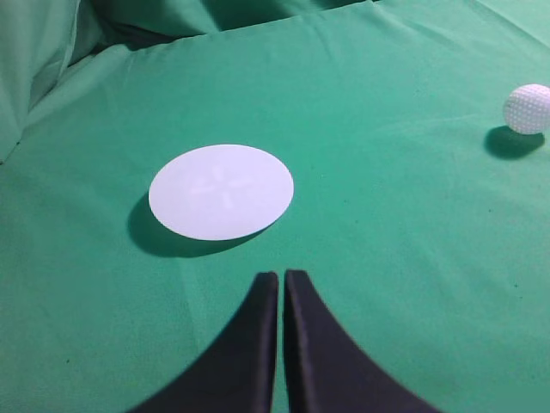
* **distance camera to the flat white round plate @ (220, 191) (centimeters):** 34.5
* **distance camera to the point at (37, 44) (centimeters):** 52.8
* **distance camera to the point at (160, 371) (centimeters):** 24.1
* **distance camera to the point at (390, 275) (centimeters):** 26.7
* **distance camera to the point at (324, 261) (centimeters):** 28.3
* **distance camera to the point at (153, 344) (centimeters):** 25.5
